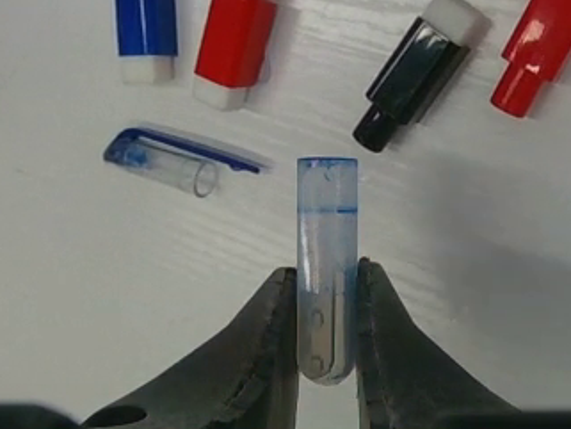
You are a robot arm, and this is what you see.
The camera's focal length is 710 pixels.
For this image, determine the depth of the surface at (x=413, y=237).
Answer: ~0.176 m
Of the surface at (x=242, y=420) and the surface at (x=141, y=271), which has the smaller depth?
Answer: The surface at (x=242, y=420)
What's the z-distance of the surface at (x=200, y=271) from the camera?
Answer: ~0.209 m
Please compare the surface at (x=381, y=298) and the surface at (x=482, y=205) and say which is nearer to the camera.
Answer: The surface at (x=381, y=298)
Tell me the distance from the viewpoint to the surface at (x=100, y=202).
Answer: ~0.223 m
